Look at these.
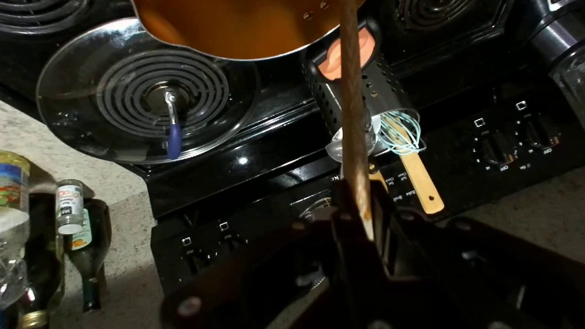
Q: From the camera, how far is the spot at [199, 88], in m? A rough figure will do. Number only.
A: 0.51
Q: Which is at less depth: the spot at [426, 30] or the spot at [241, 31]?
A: spot at [241, 31]
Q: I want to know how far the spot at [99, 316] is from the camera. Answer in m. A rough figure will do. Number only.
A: 0.71
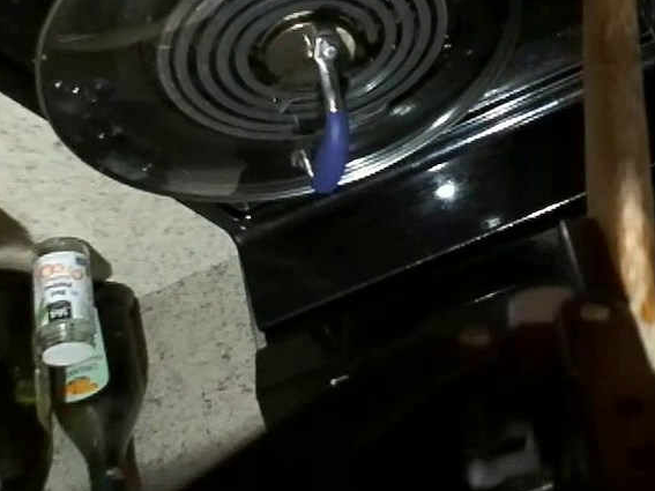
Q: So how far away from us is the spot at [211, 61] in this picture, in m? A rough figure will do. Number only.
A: 0.54
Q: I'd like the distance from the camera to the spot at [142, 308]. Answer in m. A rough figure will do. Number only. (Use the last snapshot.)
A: 0.92
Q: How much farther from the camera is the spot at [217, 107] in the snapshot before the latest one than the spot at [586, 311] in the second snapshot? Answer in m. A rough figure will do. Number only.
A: 0.44
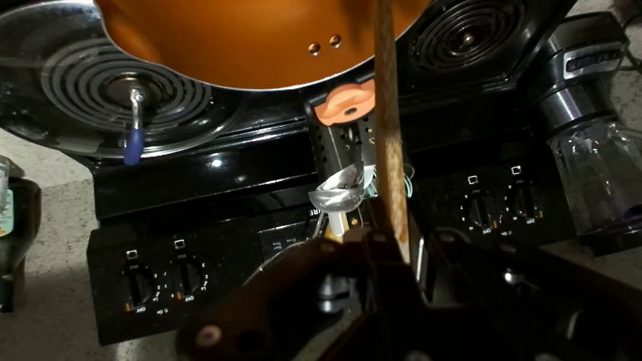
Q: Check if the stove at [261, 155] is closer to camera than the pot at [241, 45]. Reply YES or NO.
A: NO.
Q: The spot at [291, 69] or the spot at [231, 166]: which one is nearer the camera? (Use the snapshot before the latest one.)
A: spot at [291, 69]
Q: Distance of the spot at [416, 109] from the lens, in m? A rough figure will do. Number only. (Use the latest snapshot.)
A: 0.65
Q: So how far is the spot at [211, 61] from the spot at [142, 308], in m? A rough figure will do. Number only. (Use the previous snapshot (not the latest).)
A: 0.43
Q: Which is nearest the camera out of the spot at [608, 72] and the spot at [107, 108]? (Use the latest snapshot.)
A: spot at [107, 108]
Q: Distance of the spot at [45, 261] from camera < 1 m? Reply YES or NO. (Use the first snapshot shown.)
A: YES.
